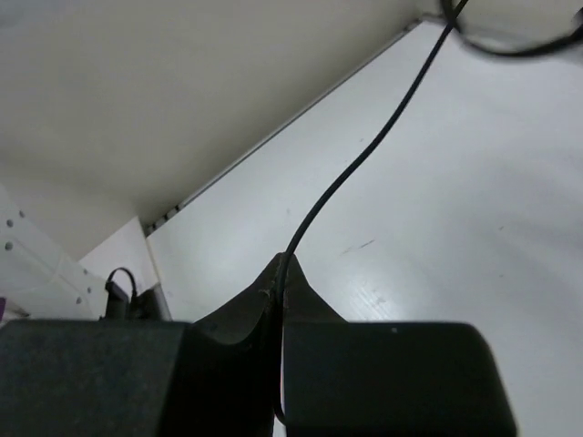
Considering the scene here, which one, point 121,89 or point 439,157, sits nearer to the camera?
point 439,157

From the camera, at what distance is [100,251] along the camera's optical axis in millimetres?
691

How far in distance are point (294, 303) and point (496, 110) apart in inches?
21.48

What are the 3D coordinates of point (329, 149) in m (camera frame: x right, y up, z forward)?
(0.051, 0.113, 0.613)

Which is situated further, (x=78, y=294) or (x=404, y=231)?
(x=404, y=231)

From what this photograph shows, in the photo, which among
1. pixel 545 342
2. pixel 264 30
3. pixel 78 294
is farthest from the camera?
pixel 264 30

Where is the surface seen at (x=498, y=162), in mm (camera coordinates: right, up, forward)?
(264, 71, 471)

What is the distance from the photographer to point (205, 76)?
615 mm

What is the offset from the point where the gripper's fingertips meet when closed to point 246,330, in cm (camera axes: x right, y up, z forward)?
(-0.5, -0.4, -7.6)

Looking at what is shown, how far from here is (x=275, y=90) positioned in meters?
0.696

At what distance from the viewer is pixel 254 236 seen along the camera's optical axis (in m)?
0.572

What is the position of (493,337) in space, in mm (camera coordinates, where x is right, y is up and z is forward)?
(199, -125, 364)

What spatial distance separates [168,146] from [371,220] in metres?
0.398

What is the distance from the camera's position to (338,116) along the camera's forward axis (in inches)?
25.63

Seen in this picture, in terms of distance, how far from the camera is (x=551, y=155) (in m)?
0.447

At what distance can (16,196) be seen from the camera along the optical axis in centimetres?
57.6

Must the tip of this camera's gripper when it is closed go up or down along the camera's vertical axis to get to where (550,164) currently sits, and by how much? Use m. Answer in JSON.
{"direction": "up", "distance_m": 0.083}

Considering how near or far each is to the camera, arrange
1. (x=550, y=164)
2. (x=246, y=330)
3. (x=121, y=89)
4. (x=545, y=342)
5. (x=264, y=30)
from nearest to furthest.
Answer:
(x=246, y=330) < (x=545, y=342) < (x=550, y=164) < (x=121, y=89) < (x=264, y=30)

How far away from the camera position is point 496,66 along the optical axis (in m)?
0.568

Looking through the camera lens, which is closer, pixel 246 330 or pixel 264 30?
pixel 246 330

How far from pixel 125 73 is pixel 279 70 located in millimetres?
270

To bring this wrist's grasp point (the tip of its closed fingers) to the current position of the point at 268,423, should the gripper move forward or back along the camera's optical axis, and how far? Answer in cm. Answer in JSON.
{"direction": "back", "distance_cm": 7.1}

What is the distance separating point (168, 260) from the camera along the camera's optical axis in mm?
620

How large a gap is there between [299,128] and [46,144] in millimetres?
417

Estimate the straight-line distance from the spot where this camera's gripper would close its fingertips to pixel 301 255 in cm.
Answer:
36.7

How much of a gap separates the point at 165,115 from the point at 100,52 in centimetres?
13.3

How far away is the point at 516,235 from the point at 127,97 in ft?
1.947
